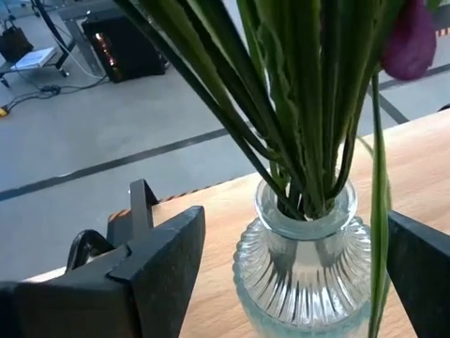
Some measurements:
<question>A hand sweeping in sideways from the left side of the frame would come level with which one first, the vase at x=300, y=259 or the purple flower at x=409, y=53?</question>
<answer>The vase.</answer>
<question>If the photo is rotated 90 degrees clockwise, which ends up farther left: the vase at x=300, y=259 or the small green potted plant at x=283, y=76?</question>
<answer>The vase.</answer>
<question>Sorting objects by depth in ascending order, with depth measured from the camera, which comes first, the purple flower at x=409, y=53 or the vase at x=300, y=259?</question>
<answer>The purple flower.</answer>
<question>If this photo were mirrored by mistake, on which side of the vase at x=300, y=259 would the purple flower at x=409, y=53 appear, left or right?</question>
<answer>Left.</answer>
